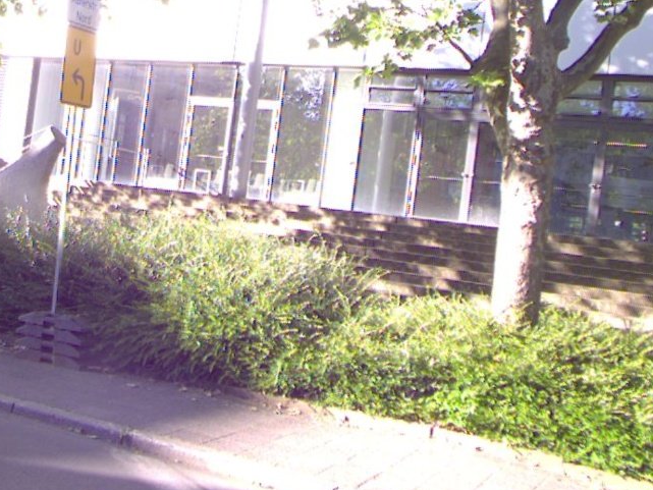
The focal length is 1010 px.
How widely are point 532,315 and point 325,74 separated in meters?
20.2

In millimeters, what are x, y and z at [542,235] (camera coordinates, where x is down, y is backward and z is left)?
(-80, -8867, -1750)

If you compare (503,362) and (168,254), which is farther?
(168,254)

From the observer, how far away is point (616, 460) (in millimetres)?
8052

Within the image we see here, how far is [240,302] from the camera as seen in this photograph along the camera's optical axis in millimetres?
9375

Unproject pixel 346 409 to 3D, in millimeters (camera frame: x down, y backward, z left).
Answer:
(1342, -8789, -144)

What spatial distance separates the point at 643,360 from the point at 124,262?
4.86 metres

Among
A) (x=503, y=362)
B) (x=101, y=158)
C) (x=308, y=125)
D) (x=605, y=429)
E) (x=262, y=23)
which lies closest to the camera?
(x=605, y=429)

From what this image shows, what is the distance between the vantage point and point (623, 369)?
340 inches

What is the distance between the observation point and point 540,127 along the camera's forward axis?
28.8 ft

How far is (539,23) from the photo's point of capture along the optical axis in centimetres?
874

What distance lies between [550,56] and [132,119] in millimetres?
23386

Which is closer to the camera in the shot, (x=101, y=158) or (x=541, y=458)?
(x=541, y=458)

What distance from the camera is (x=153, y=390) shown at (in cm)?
895

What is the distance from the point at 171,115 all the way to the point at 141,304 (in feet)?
79.5

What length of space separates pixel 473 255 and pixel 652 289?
2.61m

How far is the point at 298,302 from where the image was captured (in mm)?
9884

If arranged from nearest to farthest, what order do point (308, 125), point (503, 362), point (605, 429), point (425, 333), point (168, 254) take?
1. point (605, 429)
2. point (503, 362)
3. point (425, 333)
4. point (168, 254)
5. point (308, 125)

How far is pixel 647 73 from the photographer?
20.6m

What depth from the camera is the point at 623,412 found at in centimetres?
823

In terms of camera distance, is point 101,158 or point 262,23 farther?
point 101,158

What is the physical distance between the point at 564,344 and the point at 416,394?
4.11ft

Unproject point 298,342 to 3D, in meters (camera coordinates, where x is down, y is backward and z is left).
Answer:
(0.86, -9.29, 0.28)
